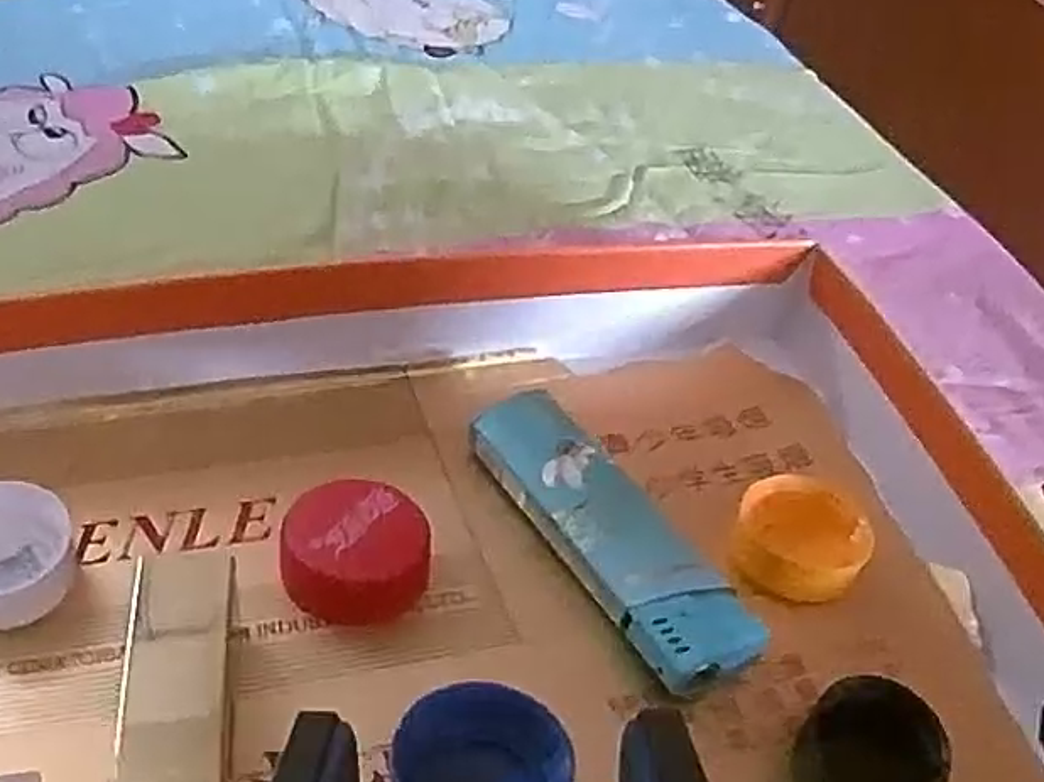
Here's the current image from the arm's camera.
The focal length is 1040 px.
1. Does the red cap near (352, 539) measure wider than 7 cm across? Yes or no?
no
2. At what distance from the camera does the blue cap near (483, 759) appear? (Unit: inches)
Close to 6.7 in.
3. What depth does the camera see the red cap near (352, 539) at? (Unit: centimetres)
19.7 cm.
